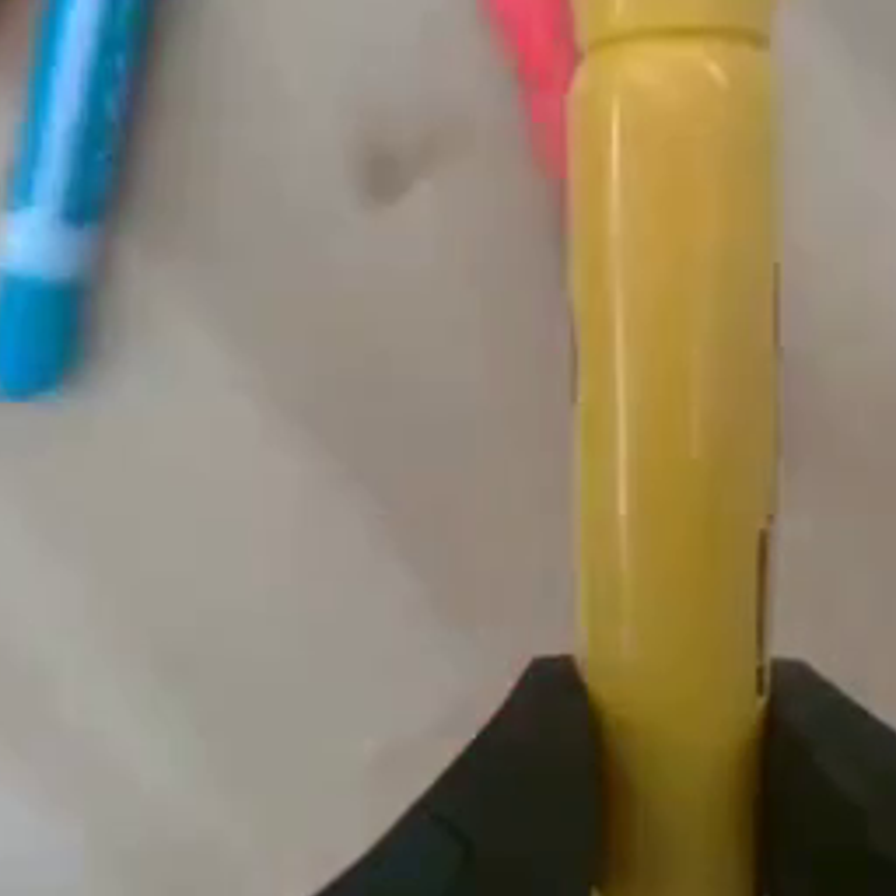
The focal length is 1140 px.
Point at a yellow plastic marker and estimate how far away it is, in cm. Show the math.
Pixel: (684, 369)
Opposite edges: (579, 525), (768, 525)
Size in pixels = 768 − 579 = 189 px
True size ≈ 1.6 cm
Distance from the camera = focal length × true size / size in pixels = 1140 × 1.6 / 189 = 9.7 cm
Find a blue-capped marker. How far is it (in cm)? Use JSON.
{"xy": [71, 159], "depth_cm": 23.2}
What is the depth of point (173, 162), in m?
0.239
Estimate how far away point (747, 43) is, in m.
0.091
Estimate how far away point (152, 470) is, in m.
0.257
